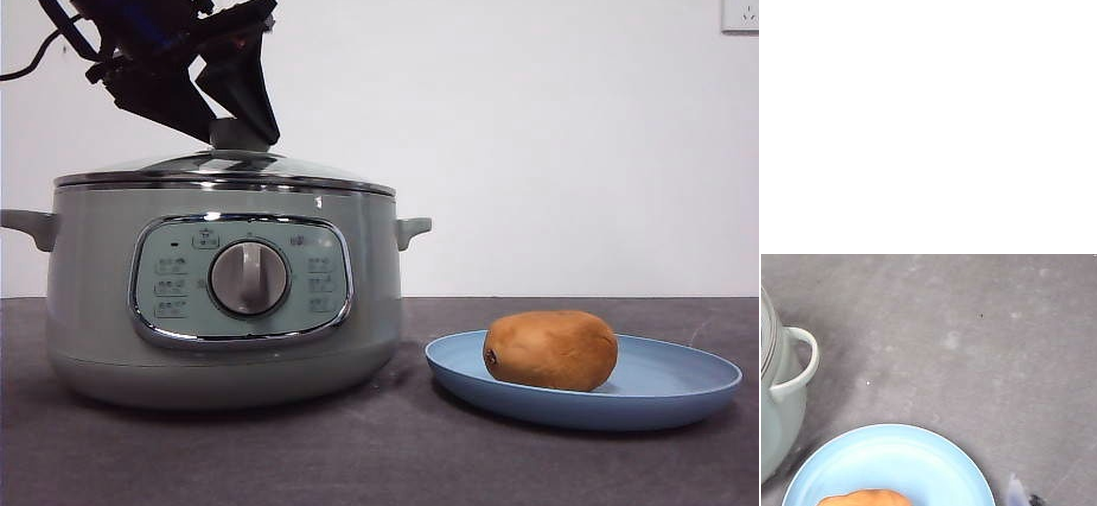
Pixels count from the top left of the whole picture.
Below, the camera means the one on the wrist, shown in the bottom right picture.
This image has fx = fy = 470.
1. Compared with the plate at pixel 950,487, is the spot at pixel 1051,370 closer to the camera? Write 1 for yes and 0 for no.
0
2. Compared with the spot at pixel 1029,339, is the spot at pixel 763,341 closer to the camera? Write 1 for yes and 0 for no.
1
3. Compared with the spot at pixel 787,364, is the spot at pixel 1087,359 closer to the camera? Write 1 for yes and 0 for no.
0
4. What depth would a depth sensor at the camera report for the spot at pixel 1059,443? Roughly is fine.
497 mm
5. How far apart, point to point, are the spot at pixel 1087,359 and the spot at pixel 763,341? Roughly is fine.
356 mm
6. So how far away from us is the spot at pixel 1078,350 in this picture? Roughly is fine.
566 mm
